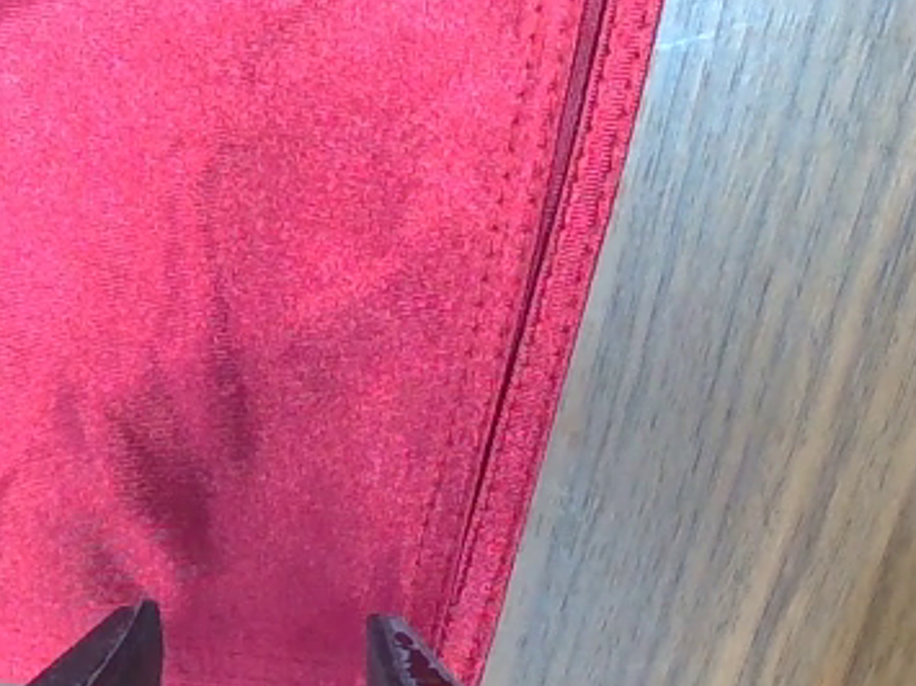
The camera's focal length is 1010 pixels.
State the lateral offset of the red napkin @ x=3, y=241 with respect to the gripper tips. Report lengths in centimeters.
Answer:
Left by 4.0 cm.
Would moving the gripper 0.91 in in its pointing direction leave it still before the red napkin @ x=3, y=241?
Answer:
Yes.
